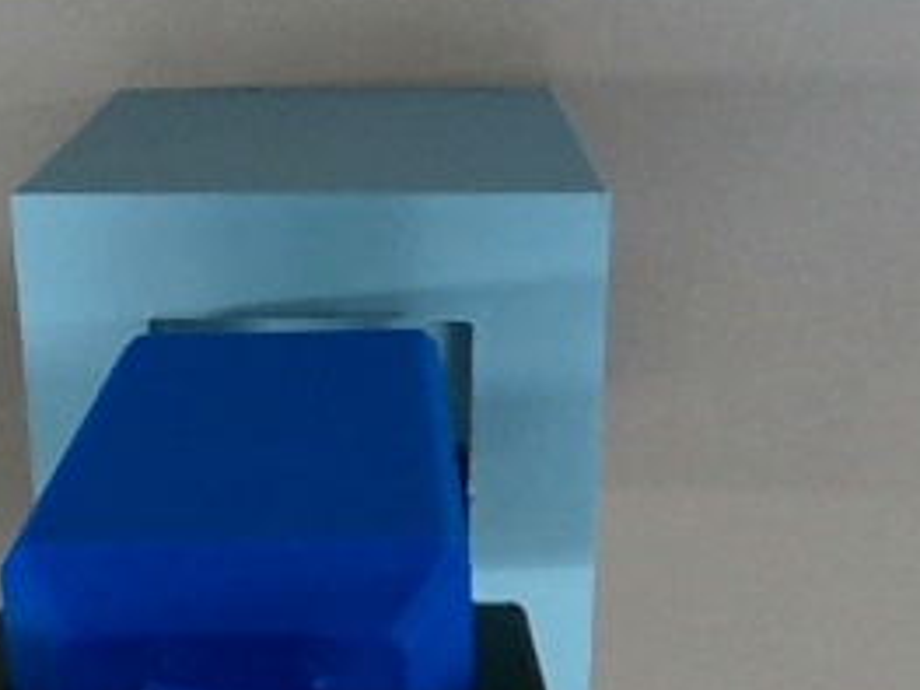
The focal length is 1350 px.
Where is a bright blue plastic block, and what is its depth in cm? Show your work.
Pixel: (239, 625)
Endpoints: (13, 669), (471, 653)
Size in pixels = sqrt((471 - 13)**2 + (669 - 653)**2) = 458 px
True size ~ 4.5 cm
Depth = focal length * true size / size in pixels = 1350 * 4.5 / 458 = 13.3 cm
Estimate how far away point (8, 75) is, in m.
0.280
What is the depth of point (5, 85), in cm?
28.1
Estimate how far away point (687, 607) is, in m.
0.304
